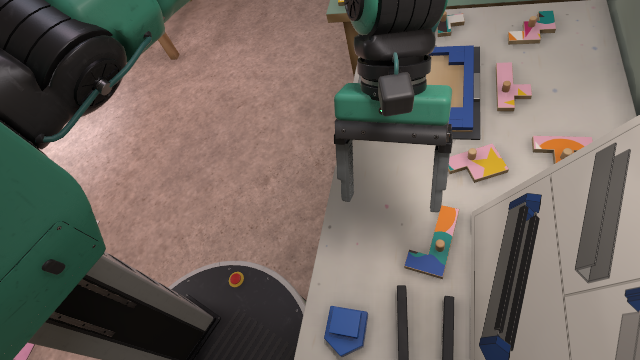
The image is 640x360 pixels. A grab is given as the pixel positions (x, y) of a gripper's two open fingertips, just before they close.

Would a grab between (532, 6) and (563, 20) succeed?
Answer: No

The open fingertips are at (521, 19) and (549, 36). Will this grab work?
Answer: Yes

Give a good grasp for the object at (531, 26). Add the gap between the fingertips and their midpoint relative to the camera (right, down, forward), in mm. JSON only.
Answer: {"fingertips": [[518, 20], [548, 36]], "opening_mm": 66, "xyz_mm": [384, -273, 710]}

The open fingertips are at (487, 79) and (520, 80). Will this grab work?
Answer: Yes

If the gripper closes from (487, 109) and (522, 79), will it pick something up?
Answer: Yes

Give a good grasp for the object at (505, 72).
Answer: [[487, 74], [523, 103]]

